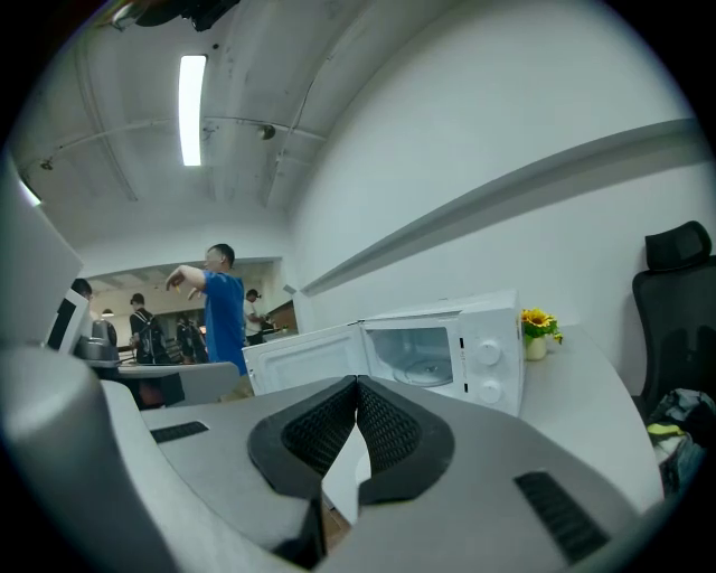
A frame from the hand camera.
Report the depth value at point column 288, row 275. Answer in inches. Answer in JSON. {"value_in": 108.2}
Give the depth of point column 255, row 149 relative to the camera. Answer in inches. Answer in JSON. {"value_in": 64.0}
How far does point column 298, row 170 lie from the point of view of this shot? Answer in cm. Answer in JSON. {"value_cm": 210.6}
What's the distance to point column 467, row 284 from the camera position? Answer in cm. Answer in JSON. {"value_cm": 91.5}
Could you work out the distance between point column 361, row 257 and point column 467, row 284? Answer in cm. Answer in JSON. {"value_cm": 96.5}
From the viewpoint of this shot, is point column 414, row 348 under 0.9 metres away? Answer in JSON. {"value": true}
